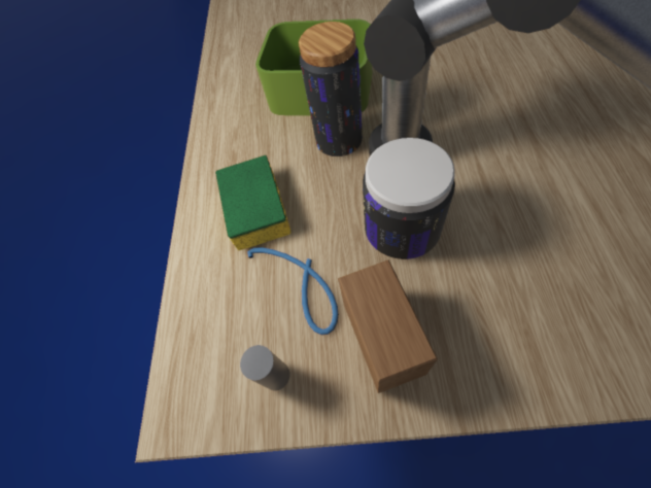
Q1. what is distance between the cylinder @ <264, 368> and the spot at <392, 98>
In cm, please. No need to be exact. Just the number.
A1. 30

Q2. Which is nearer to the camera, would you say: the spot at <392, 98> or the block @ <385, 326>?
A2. block @ <385, 326>

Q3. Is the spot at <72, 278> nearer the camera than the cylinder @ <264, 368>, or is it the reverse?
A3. cylinder @ <264, 368>

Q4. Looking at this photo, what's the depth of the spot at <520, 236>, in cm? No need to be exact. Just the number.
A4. 41

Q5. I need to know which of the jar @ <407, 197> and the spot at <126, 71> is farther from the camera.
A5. spot at <126, 71>

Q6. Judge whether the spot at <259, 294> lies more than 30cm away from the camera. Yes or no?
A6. yes

